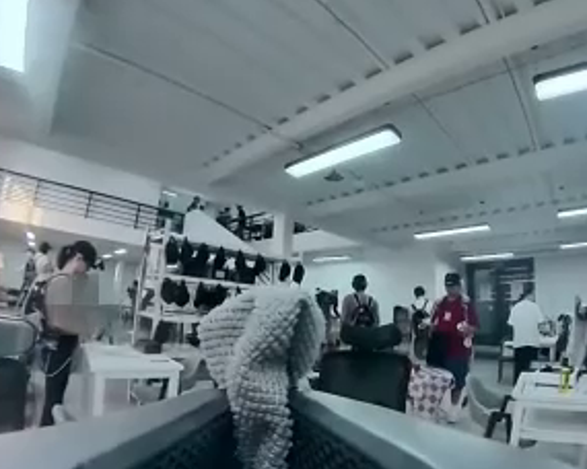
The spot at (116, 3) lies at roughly 1.41 m from the camera.
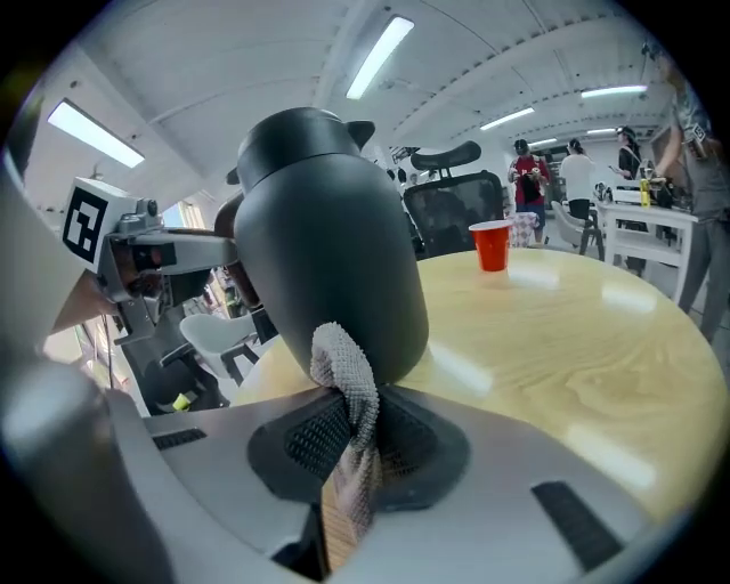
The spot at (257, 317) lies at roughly 0.98 m from the camera.
